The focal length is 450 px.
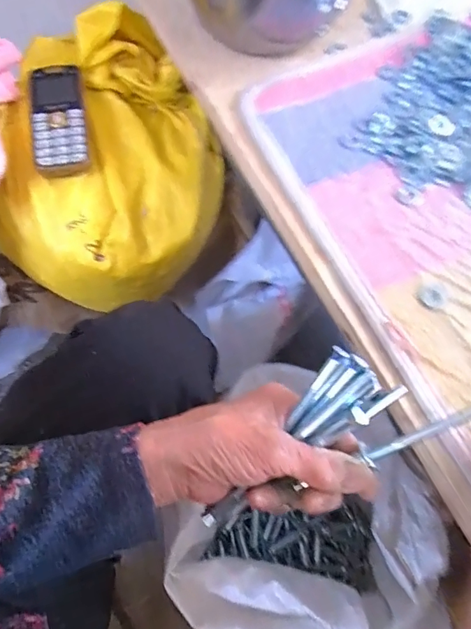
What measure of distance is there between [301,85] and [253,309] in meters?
0.292

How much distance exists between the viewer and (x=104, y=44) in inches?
19.25

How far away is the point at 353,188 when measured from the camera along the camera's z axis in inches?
15.37

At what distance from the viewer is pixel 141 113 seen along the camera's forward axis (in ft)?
1.728

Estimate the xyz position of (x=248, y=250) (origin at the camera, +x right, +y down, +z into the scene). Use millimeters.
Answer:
(11, -78, 565)

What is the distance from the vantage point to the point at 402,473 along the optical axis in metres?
0.471

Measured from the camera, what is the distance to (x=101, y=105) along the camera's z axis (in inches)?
18.87

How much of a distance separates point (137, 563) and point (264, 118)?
701 mm

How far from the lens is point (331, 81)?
446 millimetres

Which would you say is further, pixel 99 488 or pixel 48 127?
pixel 48 127

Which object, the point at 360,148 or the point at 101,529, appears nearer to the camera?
the point at 101,529

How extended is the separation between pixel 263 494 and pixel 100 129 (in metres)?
0.398

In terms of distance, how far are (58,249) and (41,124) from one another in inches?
5.00

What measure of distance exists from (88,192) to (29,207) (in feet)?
0.203

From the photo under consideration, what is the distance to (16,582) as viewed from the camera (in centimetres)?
28.6

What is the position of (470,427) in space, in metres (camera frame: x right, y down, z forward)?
(0.148, 0.074, 0.313)

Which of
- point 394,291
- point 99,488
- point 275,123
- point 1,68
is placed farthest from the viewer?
point 1,68

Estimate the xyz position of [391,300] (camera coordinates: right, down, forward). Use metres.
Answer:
(0.111, -0.009, 0.354)

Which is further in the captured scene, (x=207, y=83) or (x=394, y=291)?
(x=207, y=83)

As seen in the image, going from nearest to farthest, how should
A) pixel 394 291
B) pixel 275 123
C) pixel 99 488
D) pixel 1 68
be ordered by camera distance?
pixel 99 488 → pixel 394 291 → pixel 275 123 → pixel 1 68

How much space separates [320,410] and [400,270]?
14.2 centimetres

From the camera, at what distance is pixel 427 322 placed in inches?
13.83

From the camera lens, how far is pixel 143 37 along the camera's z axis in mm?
499
